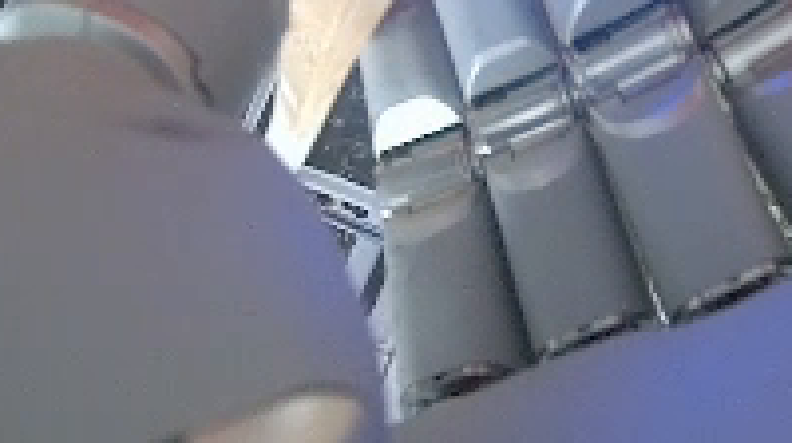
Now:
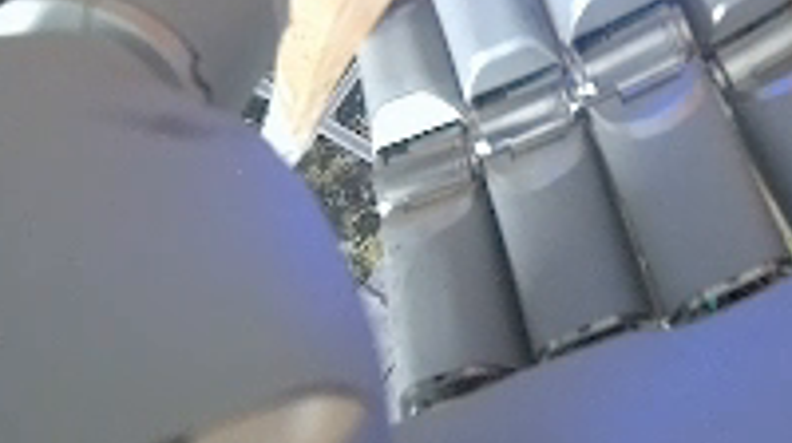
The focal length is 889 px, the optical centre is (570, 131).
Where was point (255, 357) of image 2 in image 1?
on the gripper
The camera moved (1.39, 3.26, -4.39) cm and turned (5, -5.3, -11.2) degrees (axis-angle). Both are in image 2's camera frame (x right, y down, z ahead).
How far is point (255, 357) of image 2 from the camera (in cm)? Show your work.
Match in image 1: it moves with the camera, so can't triangulate
Depth ≈ 5.3 cm
